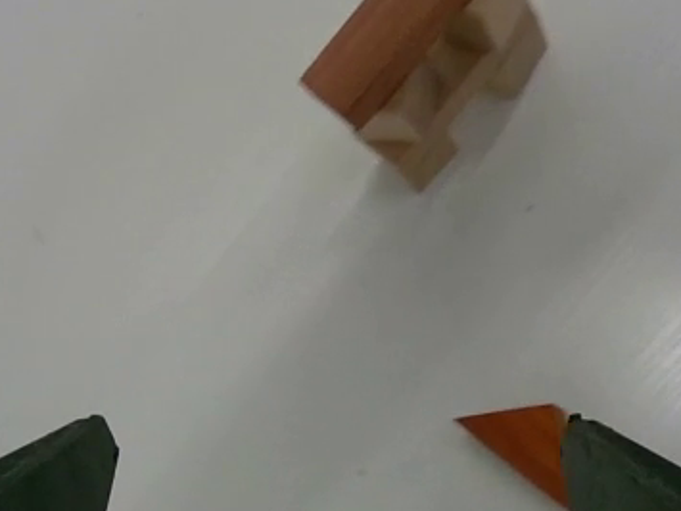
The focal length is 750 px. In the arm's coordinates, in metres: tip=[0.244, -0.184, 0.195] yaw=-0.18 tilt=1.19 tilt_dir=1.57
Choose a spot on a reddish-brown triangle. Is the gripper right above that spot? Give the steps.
Reddish-brown triangle: at (524, 448)
Going straight down, the gripper lands at: (538, 493)
Gap right in the image: about 0.002 m
Gap up in the image: about 0.016 m
Image right, in the arm's axes = (cos(yaw), sin(yaw)) = (cos(-0.18), sin(-0.18)) = (0.984, -0.179)
Image up, in the arm's axes = (-sin(yaw), cos(yaw)) = (0.179, 0.984)
Move = gap right * image right + gap up * image up = 0.002 * (0.984, -0.179) + 0.016 * (0.179, 0.984) = (0.005, 0.015) m
Target = tip + move = (0.244, -0.184) + (0.005, 0.015) = (0.249, -0.169) m
Distance to move = sqrt(0.005^2 + 0.015^2) = 0.016 m
Lined up (within 0.02 m)? 0.016 < 0.02, so yes
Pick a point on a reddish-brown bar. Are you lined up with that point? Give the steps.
Reddish-brown bar: at (399, 12)
Going straight down, the gripper lands at: (538, 493)
Gap right in the image: about -0.018 m
Gap up in the image: about 0.174 m
Image right, in the arm's axes = (cos(yaw), sin(yaw)) = (cos(-0.18), sin(-0.18)) = (0.984, -0.179)
Image up, in the arm's axes = (-sin(yaw), cos(yaw)) = (0.179, 0.984)
Move = gap right * image right + gap up * image up = -0.018 * (0.984, -0.179) + 0.174 * (0.179, 0.984) = (0.013, 0.174) m
Target = tip + move = (0.244, -0.184) + (0.013, 0.174) = (0.257, -0.010) m
Distance to move = sqrt(0.013^2 + 0.174^2) = 0.174 m
Lined up (within 0.02 m)? 0.174 >= 0.02, so no
